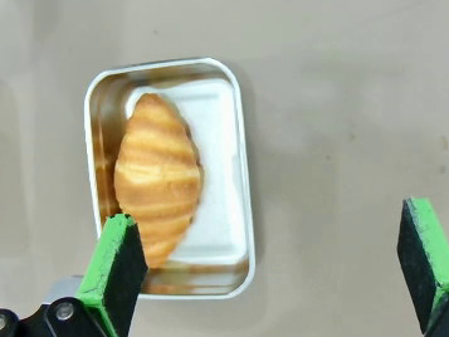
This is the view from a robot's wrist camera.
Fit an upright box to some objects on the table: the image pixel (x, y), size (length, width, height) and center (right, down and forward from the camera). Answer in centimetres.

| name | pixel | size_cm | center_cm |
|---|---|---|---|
| silver metal tray | [215, 258] | [19.7, 12.8, 4.5] | [-4.4, 1.3, 38.0] |

